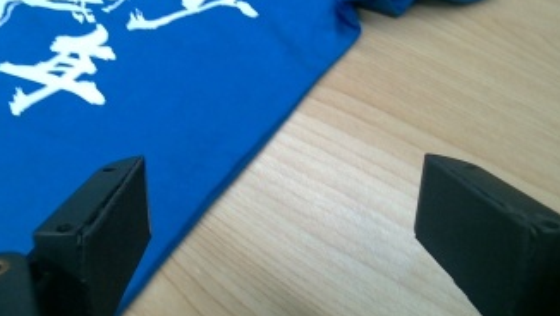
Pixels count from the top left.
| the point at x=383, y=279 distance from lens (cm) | 14.8 |
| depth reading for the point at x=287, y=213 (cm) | 15.8 |
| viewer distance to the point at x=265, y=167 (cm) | 16.8 |
